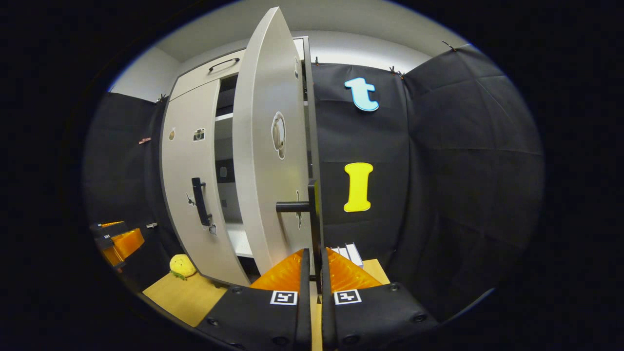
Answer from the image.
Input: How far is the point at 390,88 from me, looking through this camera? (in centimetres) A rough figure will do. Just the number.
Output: 74
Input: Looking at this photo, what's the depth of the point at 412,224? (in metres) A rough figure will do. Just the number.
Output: 0.74
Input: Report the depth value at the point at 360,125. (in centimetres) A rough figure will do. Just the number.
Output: 75
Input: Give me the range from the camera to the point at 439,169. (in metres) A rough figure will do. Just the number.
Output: 0.56
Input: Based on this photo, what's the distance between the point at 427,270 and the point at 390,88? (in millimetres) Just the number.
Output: 1240
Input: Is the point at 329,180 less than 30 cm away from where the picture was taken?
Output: no
